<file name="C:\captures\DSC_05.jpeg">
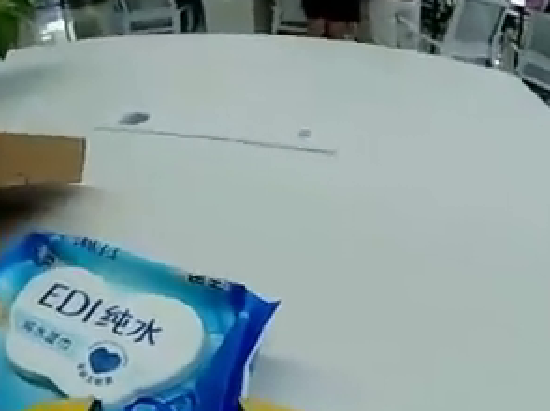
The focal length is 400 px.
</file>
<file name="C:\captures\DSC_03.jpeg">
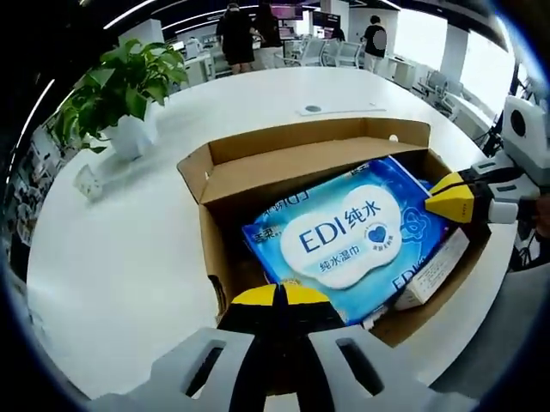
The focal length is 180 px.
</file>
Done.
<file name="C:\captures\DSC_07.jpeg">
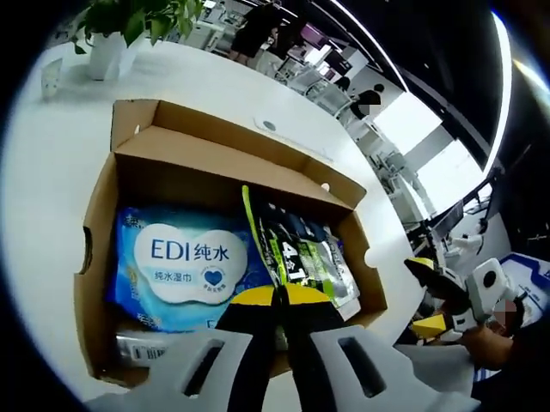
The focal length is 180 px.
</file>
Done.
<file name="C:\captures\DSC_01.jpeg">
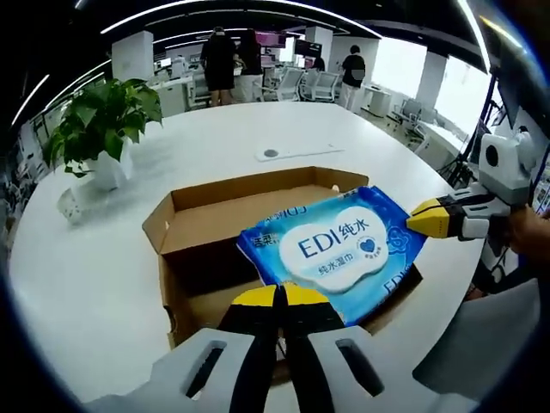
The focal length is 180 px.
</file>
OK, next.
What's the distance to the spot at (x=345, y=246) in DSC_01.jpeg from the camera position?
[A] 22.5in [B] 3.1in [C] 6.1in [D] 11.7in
C
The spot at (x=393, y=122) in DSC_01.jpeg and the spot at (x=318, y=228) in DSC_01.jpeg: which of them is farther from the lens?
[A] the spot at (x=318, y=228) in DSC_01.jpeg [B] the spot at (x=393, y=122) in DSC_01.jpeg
B
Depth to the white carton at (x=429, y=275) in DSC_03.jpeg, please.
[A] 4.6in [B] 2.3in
A
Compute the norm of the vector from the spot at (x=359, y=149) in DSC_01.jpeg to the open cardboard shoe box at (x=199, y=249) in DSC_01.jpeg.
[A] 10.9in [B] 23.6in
B
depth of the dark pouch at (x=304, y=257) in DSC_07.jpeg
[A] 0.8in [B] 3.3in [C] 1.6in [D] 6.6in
D
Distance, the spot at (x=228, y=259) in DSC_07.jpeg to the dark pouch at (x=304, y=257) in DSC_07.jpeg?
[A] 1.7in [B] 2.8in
B
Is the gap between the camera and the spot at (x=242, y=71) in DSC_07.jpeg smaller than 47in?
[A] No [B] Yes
B
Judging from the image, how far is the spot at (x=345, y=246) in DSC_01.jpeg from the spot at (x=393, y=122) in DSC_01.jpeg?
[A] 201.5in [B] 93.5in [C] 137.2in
A
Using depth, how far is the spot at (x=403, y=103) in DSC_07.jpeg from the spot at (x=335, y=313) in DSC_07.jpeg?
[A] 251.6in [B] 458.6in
A
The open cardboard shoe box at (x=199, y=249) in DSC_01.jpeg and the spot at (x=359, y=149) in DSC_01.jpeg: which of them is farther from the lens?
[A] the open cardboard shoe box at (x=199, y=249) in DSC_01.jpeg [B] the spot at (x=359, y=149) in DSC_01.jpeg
B
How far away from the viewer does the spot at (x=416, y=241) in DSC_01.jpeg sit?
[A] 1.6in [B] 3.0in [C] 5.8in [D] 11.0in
C
